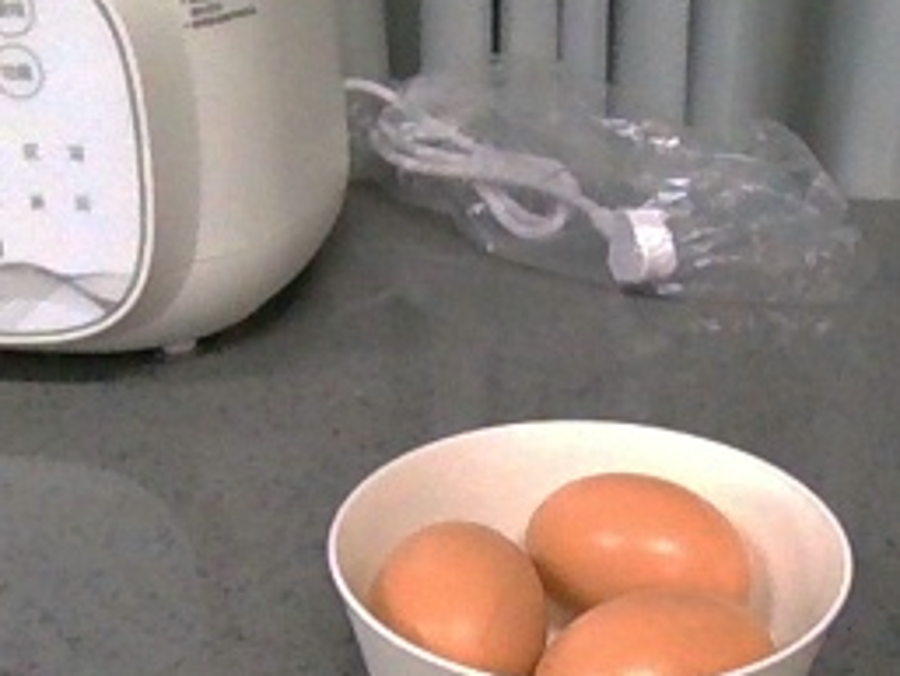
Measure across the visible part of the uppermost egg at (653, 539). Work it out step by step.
Physical size ≈ 5.5 cm
Endpoints: (526, 545), (747, 536)
Size in the image = √((747 − 526)² + (545 − 536)²) = 221 px
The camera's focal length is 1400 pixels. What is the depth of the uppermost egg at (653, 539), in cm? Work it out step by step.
Distance from the camera = focal length × physical size / size in the image = 1400 × 5.5 / 221 = 34.8 cm
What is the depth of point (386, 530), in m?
0.34
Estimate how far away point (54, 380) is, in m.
0.51
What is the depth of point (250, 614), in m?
0.38
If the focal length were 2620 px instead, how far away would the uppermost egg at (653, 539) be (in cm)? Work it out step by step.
Distance from the camera = focal length × physical size / size in the image = 2620 × 5.5 / 221 = 65.2 cm
